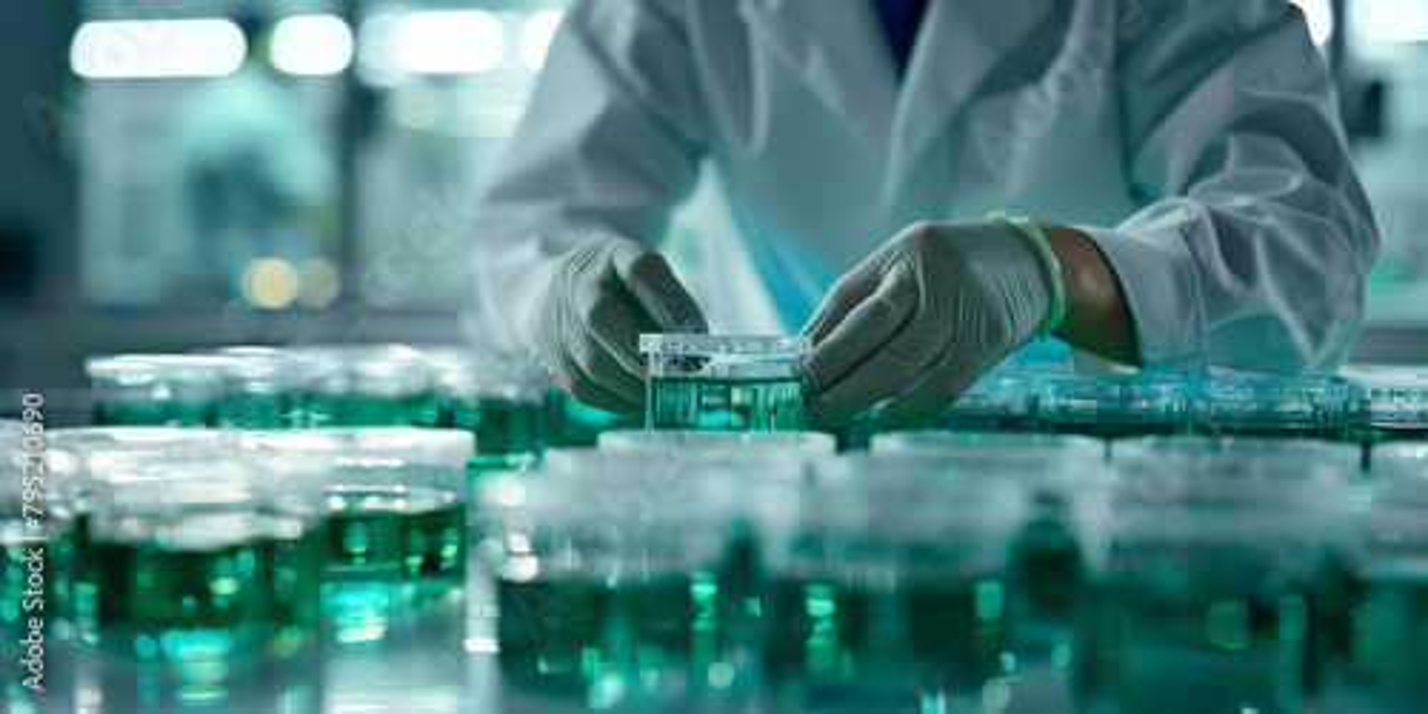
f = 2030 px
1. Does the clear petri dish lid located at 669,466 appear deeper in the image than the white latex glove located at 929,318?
no
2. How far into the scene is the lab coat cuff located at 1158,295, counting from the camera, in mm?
1135 mm, roughly.
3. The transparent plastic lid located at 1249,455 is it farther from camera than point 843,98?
no
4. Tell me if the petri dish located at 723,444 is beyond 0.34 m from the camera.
yes
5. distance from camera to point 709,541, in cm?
Its depth is about 66.2 cm.
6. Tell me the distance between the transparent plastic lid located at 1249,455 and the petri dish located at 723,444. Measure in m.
My estimate is 0.191 m.
